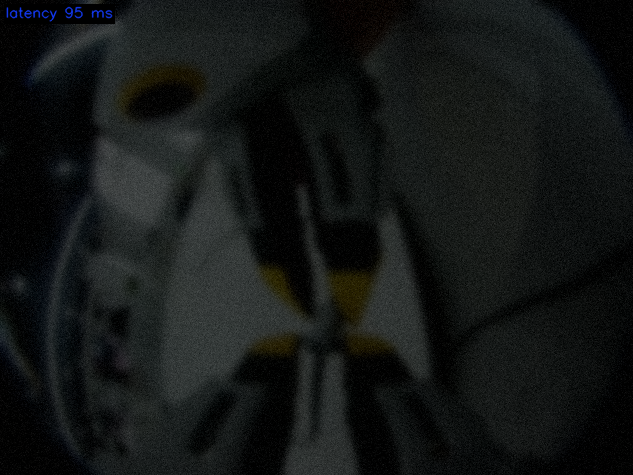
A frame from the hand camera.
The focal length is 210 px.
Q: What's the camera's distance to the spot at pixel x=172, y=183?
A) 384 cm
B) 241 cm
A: B)
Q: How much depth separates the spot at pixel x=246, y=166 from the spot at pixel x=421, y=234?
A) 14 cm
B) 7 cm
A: A)
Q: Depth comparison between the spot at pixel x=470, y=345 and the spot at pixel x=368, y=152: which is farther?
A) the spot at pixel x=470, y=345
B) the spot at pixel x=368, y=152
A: A)
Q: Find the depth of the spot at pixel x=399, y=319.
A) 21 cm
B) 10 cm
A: A)
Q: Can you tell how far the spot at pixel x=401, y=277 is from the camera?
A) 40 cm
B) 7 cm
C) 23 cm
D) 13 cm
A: C)
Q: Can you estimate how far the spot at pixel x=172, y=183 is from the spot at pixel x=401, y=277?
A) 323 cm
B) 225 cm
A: A)
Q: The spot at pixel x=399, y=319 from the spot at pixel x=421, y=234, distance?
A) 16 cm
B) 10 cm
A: B)
